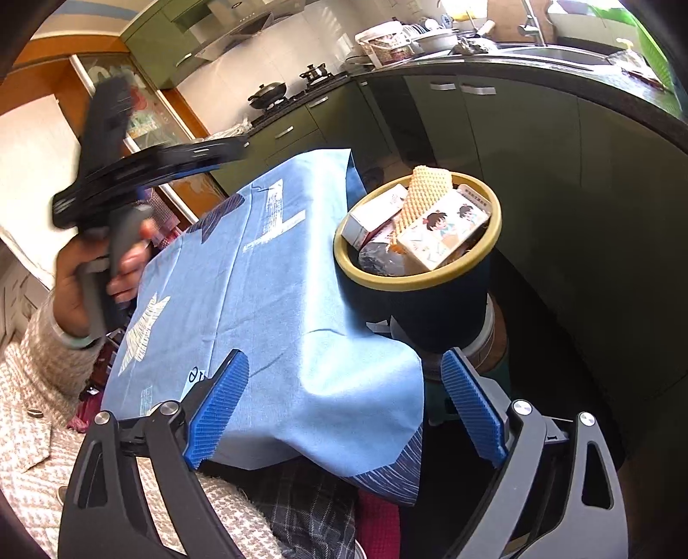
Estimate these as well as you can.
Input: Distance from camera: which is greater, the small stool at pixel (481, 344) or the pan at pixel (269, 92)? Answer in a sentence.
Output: The farther one is the pan.
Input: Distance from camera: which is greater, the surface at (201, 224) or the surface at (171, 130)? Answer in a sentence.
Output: The farther one is the surface at (171, 130).
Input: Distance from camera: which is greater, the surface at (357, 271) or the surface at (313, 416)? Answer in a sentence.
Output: The farther one is the surface at (357, 271).
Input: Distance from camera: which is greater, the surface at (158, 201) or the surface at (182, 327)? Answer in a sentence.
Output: The farther one is the surface at (158, 201).
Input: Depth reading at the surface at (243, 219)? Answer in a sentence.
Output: Its depth is about 50.2 cm.
